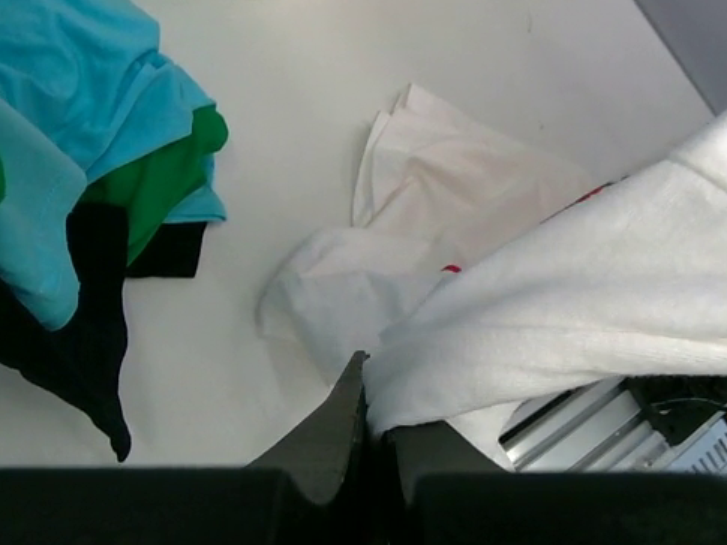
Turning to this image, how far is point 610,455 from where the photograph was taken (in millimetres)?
463

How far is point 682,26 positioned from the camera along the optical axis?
0.716 meters

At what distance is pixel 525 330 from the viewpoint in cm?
10.5

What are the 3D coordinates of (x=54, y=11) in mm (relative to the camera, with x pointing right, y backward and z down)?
(-177, -346, -150)

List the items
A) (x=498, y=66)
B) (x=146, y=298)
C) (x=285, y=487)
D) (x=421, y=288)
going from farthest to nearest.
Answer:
(x=498, y=66), (x=421, y=288), (x=146, y=298), (x=285, y=487)

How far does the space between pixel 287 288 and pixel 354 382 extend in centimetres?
31.3

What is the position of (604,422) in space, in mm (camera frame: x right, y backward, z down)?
(201, -473, 126)

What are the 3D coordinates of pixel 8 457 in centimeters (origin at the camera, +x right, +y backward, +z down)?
(-21.1, -34.8, 11.0)

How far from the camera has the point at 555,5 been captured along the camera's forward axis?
642 mm

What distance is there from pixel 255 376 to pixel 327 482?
13.60 inches

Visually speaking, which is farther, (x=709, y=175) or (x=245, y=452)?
(x=245, y=452)

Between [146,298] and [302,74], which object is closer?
[146,298]

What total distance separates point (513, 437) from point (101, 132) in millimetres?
357

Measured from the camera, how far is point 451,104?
547mm

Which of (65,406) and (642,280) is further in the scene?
(65,406)

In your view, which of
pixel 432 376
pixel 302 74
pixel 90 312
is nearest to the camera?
pixel 432 376

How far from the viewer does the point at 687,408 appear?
0.491m

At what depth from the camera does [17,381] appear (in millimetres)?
364

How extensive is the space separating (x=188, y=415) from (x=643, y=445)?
14.43 inches

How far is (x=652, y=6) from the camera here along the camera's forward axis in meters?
0.703

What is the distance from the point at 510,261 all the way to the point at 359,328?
31.0 cm

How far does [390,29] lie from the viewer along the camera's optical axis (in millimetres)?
557
